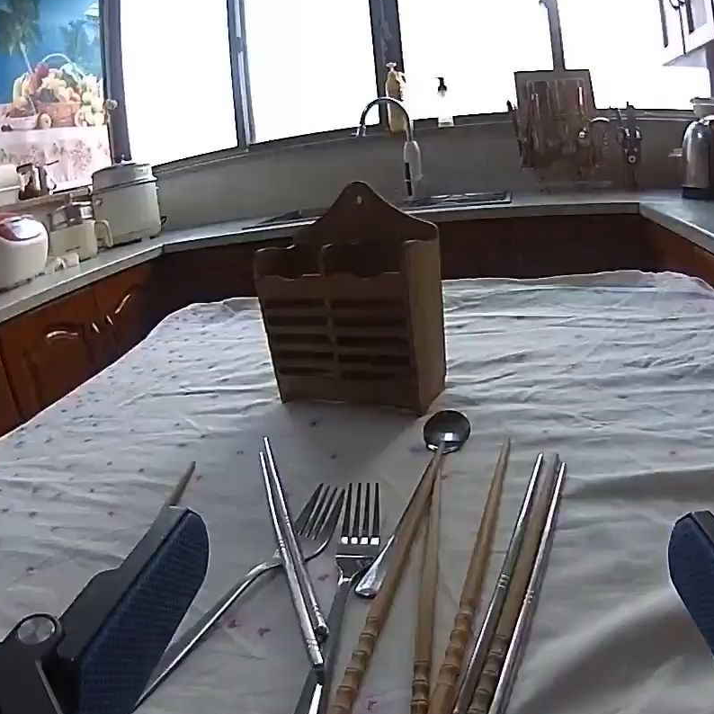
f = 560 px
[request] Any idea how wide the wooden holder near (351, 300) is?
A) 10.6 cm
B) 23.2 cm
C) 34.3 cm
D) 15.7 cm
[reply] D) 15.7 cm
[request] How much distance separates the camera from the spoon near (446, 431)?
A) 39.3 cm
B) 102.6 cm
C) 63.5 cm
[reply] A) 39.3 cm
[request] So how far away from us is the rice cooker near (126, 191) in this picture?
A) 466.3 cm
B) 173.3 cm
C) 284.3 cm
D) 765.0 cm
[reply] B) 173.3 cm
